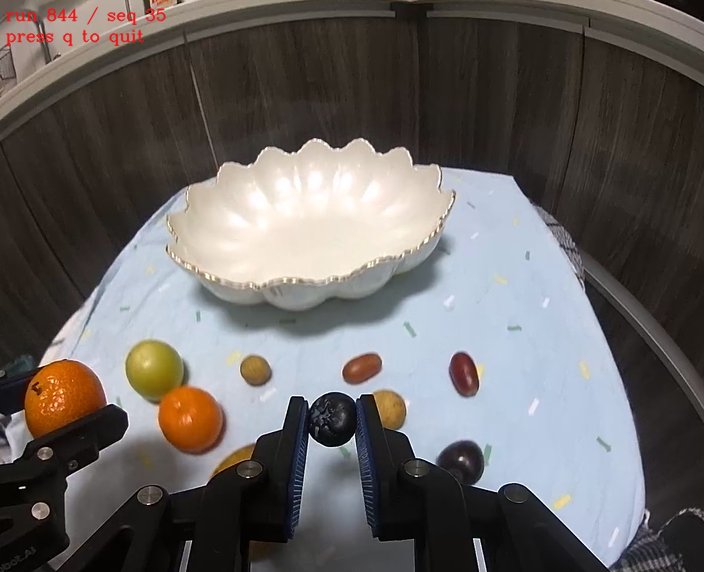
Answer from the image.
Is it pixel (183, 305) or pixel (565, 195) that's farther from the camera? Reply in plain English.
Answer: Of the two, pixel (183, 305) and pixel (565, 195), the farther is pixel (565, 195).
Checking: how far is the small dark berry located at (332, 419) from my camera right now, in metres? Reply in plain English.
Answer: The small dark berry located at (332, 419) appears at a camera distance of 0.110 m.
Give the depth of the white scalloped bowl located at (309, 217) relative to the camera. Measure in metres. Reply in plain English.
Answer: The white scalloped bowl located at (309, 217) lies at roughly 0.389 m from the camera.
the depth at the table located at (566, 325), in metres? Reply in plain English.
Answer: The distance from the camera to the table located at (566, 325) comes out to 0.248 m.
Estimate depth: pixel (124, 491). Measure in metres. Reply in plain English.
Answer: The camera sees pixel (124, 491) at a depth of 0.159 m.
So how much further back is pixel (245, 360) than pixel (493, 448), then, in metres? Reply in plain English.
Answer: The additional distance from the camera to pixel (245, 360), beyond pixel (493, 448), is 0.046 m.
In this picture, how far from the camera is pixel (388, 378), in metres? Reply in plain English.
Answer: From where the picture was taken, pixel (388, 378) is about 0.231 m away.
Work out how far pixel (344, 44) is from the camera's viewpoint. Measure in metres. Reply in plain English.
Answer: Relative to the camera, pixel (344, 44) sits at a depth of 0.509 m.
